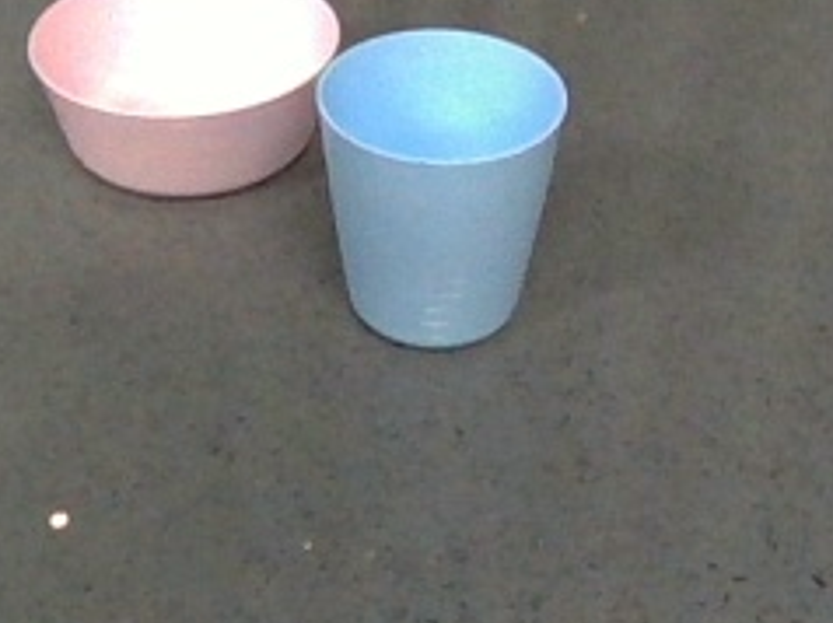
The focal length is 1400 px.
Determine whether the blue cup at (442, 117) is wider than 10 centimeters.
no
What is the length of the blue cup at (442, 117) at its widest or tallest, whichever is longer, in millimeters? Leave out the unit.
104
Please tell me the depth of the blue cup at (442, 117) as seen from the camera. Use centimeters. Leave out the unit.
47.2
